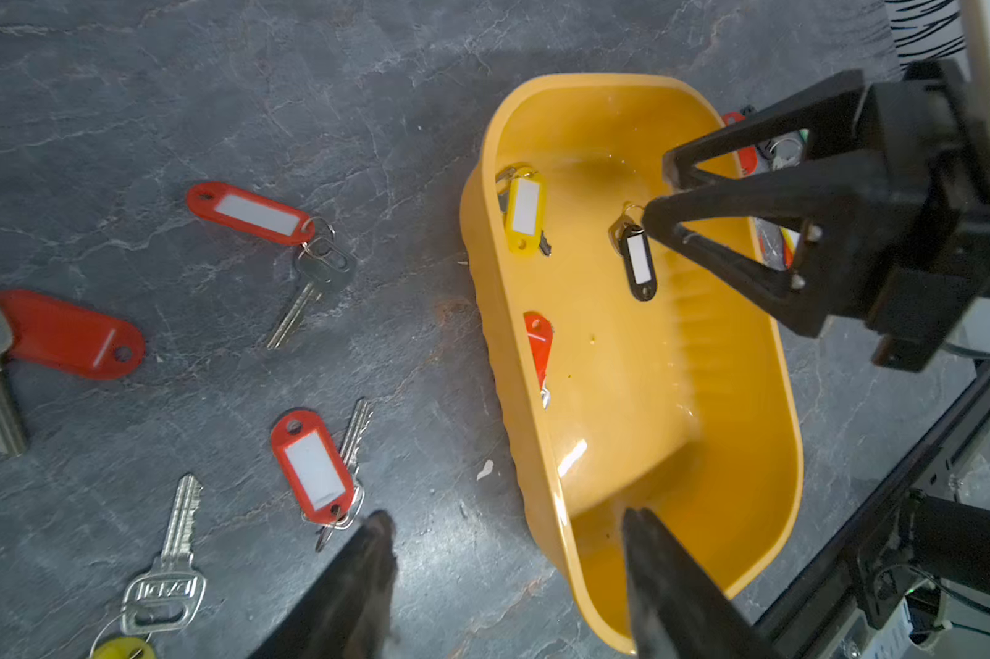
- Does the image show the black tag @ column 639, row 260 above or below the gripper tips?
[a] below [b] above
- [b]
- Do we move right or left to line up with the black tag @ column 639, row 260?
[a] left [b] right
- [b]
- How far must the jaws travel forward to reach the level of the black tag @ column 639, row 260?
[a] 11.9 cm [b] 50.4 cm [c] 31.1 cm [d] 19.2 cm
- [d]
